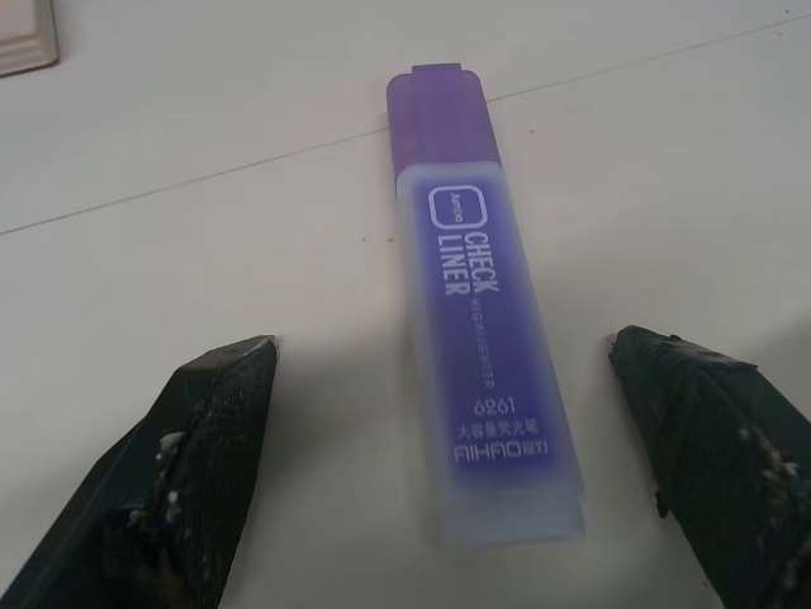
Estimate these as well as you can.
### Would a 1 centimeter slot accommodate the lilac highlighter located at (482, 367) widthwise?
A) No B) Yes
A)

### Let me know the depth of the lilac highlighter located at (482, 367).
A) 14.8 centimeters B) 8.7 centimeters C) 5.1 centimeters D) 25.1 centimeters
B)

